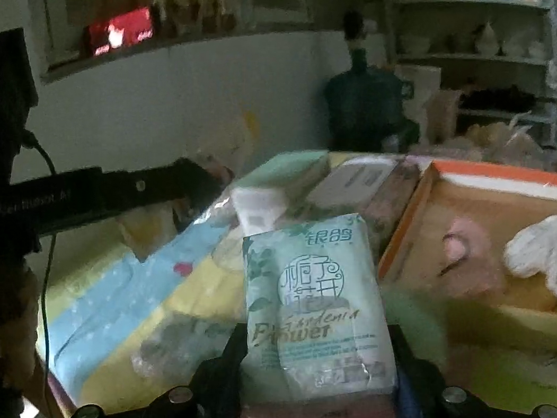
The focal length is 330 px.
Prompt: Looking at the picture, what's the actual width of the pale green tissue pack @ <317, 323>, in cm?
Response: 4.5

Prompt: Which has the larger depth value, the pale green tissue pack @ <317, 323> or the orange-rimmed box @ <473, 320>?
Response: orange-rimmed box

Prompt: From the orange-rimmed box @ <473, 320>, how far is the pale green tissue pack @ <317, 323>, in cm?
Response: 11.8

